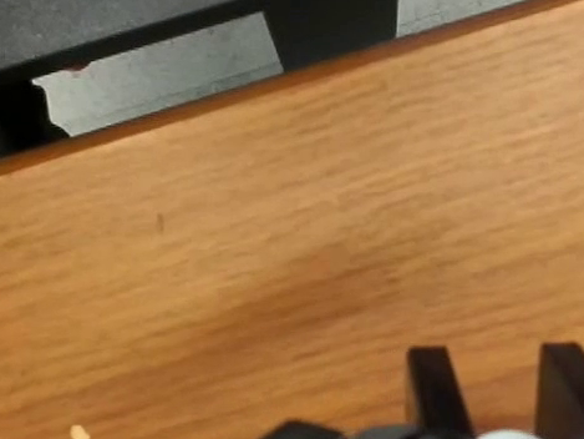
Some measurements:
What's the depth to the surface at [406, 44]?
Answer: 233mm.
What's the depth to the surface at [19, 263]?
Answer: 236mm.
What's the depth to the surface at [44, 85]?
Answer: 298mm.
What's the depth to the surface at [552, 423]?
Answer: 159mm.
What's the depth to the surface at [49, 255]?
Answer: 235mm.
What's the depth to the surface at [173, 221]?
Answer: 233mm.
